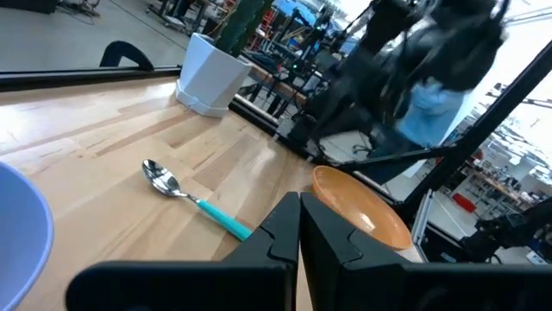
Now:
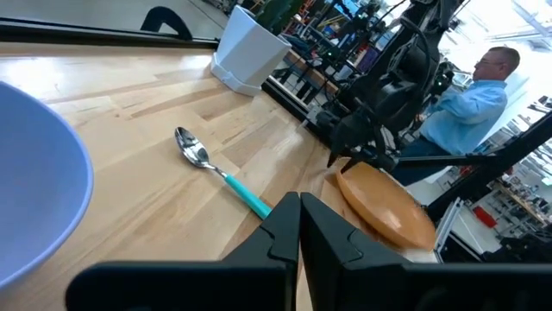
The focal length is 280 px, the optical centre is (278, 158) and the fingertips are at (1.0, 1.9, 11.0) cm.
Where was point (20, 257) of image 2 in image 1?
out of view
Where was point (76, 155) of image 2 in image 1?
[31, 205]
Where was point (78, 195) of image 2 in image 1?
[37, 245]
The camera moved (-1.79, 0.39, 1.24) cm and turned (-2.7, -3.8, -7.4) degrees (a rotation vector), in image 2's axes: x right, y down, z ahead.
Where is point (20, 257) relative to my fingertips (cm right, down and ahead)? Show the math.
Same point in image 1: out of view, so can't triangulate
Depth by eye ~ 16.8 cm
Right of the camera ~ -15.7 cm
Down from the camera ~ 6.0 cm
Offset = (right, down, depth) - fingertips = (-15.7, 6.0, 16.8) - (1.0, 1.9, 11.0) = (-16.7, 4.1, 5.8) cm
Between the fingers? no
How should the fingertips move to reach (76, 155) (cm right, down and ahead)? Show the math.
Same point in image 1: (31, 205)
Lens distortion: small, but the parallax is too slight for a reliable depth
Depth by eye ~ 16.2 cm
Right of the camera = (x - centre x) * depth / focal length = (76 - 278) * 16.2 / 280 = -11.7 cm
Down from the camera = (y - centre y) * depth / focal length = (155 - 158) * 16.2 / 280 = -0.2 cm
Offset = (right, down, depth) - fingertips = (-11.7, -0.2, 16.2) - (1.0, 1.9, 11.0) = (-12.7, -2.1, 5.2) cm
Between the fingers? no
